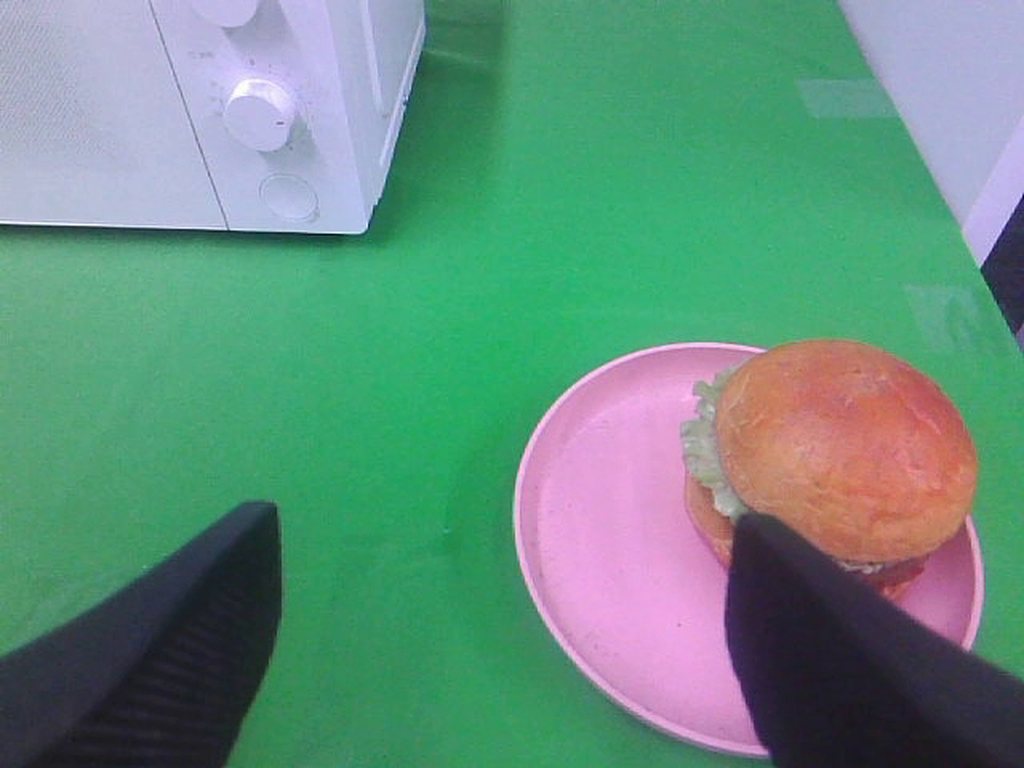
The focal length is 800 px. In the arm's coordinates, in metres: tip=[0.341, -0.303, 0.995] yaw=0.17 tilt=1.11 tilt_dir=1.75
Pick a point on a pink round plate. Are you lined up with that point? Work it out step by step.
Pink round plate: at (616, 554)
Spot straight below the gripper: below the image
Gap right in the image ~ 0.050 m
Gap up in the image ~ 0.124 m
Image right, in the arm's axes = (cos(yaw), sin(yaw)) = (cos(0.17), sin(0.17)) = (0.986, 0.169)
Image up, in the arm's axes = (-sin(yaw), cos(yaw)) = (-0.169, 0.986)
Move = gap right * image right + gap up * image up = 0.050 * (0.986, 0.169) + 0.124 * (-0.169, 0.986) = (0.028, 0.131) m
Goal = tip + move = (0.341, -0.303) + (0.028, 0.131) = (0.369, -0.172) m
Length of the move = sqrt(0.028**2 + 0.131**2) = 0.134 m
Lined up (within 0.02 m)? 0.134 >= 0.02, so no
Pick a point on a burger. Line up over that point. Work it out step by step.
Burger: at (842, 448)
Spot straight below the gripper: below the image
Gap right in the image ~ 0.125 m
Gap up in the image ~ 0.117 m
Image right, in the arm's axes = (cos(yaw), sin(yaw)) = (cos(0.17), sin(0.17)) = (0.986, 0.169)
Image up, in the arm's axes = (-sin(yaw), cos(yaw)) = (-0.169, 0.986)
Move = gap right * image right + gap up * image up = 0.125 * (0.986, 0.169) + 0.117 * (-0.169, 0.986) = (0.103, 0.136) m
Goal = tip + move = (0.341, -0.303) + (0.103, 0.136) = (0.444, -0.167) m
Length of the move = sqrt(0.103**2 + 0.136**2) = 0.171 m
Lined up before moving (within 0.02 m)? 0.171 >= 0.02, so no
